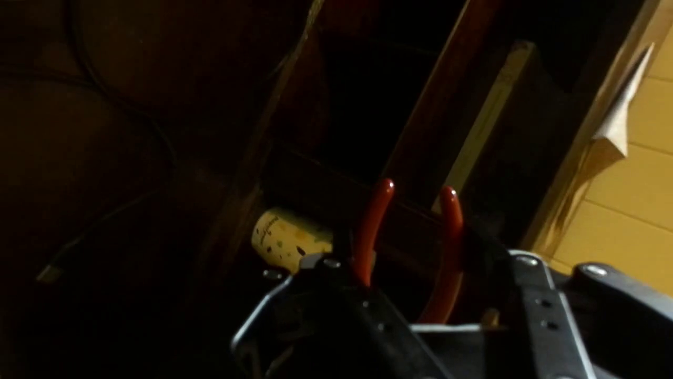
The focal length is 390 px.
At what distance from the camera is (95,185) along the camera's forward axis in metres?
0.273

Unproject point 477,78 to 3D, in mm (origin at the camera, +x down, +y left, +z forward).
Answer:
(-111, -135, 376)

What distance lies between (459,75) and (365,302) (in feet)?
0.966

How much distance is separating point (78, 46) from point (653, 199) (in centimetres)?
58.0

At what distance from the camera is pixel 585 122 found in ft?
0.831

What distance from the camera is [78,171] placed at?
26.1cm

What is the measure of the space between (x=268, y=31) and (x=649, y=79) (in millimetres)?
463

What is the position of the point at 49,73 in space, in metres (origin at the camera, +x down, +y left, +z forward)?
(-0.070, 0.170, 0.227)

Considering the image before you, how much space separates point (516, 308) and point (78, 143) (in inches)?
10.81

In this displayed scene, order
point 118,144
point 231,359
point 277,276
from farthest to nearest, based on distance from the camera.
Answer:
point 118,144 → point 277,276 → point 231,359

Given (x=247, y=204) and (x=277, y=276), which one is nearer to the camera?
(x=277, y=276)

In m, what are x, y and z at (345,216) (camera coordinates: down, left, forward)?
(0.020, -0.006, 0.323)

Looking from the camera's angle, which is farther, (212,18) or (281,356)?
(212,18)

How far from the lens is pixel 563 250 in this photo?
0.484m

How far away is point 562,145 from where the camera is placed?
0.269m

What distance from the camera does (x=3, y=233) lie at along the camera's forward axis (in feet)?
0.792

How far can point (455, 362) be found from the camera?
0.274 feet

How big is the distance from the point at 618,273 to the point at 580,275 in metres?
0.010

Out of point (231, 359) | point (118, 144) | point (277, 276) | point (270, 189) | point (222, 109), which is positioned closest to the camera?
point (231, 359)

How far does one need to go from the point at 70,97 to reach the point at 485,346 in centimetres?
26.8

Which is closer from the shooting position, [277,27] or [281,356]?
[281,356]

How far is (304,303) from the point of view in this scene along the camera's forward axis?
118mm

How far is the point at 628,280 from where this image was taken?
112 mm
